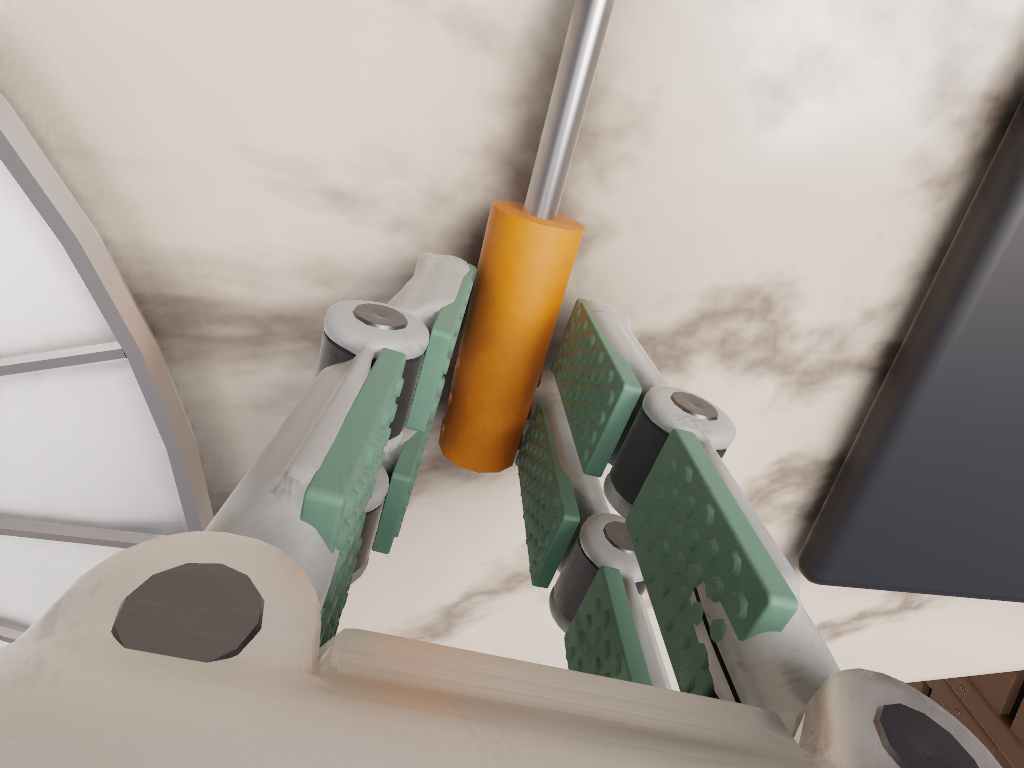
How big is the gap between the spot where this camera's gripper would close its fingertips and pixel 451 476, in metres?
0.05

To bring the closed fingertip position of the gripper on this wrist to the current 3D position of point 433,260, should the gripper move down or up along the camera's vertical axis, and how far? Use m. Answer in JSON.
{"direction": "up", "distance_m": 0.032}

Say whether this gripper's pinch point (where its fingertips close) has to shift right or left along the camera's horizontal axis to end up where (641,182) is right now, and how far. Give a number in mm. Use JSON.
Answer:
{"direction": "right", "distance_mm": 35}

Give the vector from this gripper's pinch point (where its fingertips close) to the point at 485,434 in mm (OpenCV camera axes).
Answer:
(-3, 8, 12)

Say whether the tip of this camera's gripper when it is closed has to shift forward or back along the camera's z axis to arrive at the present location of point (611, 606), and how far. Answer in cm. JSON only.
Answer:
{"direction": "back", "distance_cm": 3.7}

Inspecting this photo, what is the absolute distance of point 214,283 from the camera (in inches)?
5.66

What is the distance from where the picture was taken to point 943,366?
0.14 metres

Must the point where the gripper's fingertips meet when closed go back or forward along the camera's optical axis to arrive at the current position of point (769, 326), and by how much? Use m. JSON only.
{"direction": "forward", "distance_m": 0.024}

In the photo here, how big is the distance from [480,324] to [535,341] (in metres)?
0.01

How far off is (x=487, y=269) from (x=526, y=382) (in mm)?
29

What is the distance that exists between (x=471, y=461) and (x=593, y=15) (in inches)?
3.99

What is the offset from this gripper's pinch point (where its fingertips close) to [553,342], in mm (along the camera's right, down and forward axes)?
(15, -16, 24)

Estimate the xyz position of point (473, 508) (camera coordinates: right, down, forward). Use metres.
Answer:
(-0.012, 0.040, 0.179)

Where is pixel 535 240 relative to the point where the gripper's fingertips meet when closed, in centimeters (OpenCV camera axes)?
(0.8, -3.5, -1.0)

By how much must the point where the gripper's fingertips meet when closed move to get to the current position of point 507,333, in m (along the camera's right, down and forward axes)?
(0.002, -0.016, -0.001)

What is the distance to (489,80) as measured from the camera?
0.408 ft

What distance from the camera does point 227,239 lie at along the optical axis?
13.9 centimetres

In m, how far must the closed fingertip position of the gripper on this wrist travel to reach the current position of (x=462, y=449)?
0.02

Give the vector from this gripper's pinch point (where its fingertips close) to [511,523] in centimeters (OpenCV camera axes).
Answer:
(0.3, 4.1, 5.3)

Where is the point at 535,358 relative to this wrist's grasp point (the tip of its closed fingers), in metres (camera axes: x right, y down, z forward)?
(0.009, -0.011, 0.005)
